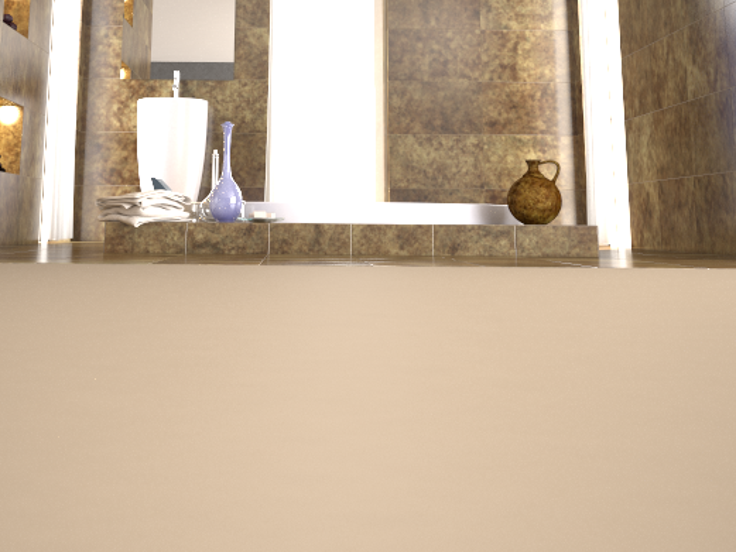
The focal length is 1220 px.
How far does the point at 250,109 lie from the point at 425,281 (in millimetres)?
5634

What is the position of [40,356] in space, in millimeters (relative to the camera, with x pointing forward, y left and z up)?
(1170, 300, -72)

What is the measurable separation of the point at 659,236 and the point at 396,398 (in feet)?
19.5

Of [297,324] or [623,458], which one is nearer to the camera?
[623,458]

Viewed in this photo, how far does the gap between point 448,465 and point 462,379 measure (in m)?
0.37

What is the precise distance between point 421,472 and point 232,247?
4462 mm

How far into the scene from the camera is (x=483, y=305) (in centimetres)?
198

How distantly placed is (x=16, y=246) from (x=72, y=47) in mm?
1733

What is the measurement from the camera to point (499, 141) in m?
8.35

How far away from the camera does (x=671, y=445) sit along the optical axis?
29.6 inches

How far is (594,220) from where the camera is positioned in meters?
7.82

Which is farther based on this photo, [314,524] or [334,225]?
[334,225]

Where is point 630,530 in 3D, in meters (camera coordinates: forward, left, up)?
(0.55, -0.11, -0.10)

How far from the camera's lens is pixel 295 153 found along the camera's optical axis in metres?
8.22

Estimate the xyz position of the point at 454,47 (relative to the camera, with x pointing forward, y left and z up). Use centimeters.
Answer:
(831, -60, 152)

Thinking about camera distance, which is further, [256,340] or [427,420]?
[256,340]

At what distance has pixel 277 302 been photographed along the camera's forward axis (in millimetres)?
1994

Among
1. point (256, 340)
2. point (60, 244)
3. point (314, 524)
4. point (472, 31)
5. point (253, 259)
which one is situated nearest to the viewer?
point (314, 524)

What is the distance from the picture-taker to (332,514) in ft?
1.86

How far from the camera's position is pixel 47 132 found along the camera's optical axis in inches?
314

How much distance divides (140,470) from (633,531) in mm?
243

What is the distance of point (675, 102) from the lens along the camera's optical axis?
6.20 m

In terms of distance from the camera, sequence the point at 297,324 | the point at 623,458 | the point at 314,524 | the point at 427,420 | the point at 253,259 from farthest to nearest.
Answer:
1. the point at 253,259
2. the point at 297,324
3. the point at 427,420
4. the point at 623,458
5. the point at 314,524
